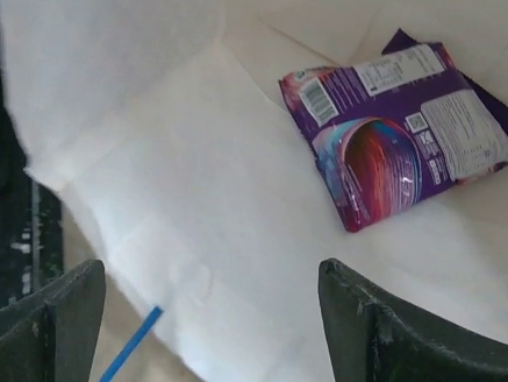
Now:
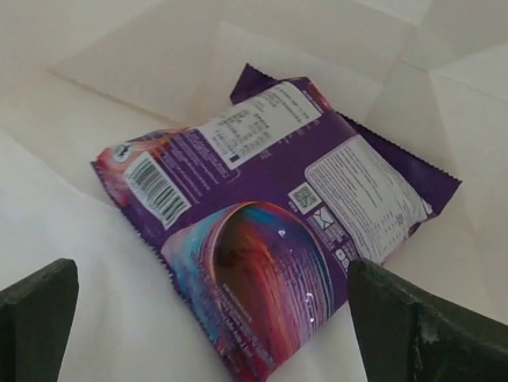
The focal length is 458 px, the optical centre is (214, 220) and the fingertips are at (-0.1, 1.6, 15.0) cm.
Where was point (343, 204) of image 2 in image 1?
[443, 132]
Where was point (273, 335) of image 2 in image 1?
[374, 203]
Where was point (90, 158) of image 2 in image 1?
[278, 78]
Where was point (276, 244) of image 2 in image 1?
[389, 148]
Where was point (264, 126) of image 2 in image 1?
[399, 71]
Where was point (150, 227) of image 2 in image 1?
[308, 125]
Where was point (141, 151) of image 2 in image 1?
[313, 76]
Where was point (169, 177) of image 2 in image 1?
[328, 94]
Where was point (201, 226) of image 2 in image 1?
[341, 127]
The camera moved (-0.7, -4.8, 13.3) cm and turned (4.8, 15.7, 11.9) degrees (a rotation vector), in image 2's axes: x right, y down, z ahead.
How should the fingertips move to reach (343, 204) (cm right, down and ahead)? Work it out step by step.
Same point in image 1: (443, 132)
Lens distortion: small
With the camera's turn undone = (443, 132) rotated by (-4.8, -15.7, -11.9) degrees = (284, 148)
Disparity in x = 284 - 343 = -59 px
Pixels from centre = 284 - 214 = 70 px
Depth = (focal length × move right - pixels from centre × move ahead) / disparity = (458 × (-0.7) - 70 × 13.3) / (-59) = (-320.6 - 931) / (-59) = -1251.6 / (-59) = 21.2 cm
Right of the camera = (x - centre x) × depth / focal length = (343 - 214) × 21.2 / 458 = 6.0 cm
Down from the camera = (y - centre y) × depth / focal length = (204 - 220) × 21.2 / 458 = -0.7 cm
From the fingertips = (right, down, depth) - fingertips = (6.0, -0.7, 21.2) - (-0.1, 1.6, 15.0) = (6.1, -2.3, 6.2) cm
Between the fingers? no
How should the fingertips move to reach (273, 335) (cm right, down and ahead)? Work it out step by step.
Same point in image 1: (374, 203)
Lens distortion: small
With the camera's turn undone = (374, 203) rotated by (-4.8, -15.7, -11.9) degrees = (240, 223)
Disparity in y = 223 - 335 = -112 px
Pixels from centre = 223 - 220 = 3 px
Depth = (focal length × move down - pixels from centre × move ahead) / disparity = (458 × (-4.8) - 3 × 13.3) / (-112) = (-2198.4 - 39.9) / (-112) = -2238.3 / (-112) = 20.0 cm
Right of the camera = (x - centre x) × depth / focal length = (273 - 214) × 20.0 / 458 = 2.6 cm
Down from the camera = (y - centre y) × depth / focal length = (335 - 220) × 20.0 / 458 = 5.0 cm
From the fingertips = (right, down, depth) - fingertips = (2.6, 5.0, 20.0) - (-0.1, 1.6, 15.0) = (2.7, 3.4, 5.0) cm
Between the fingers? no
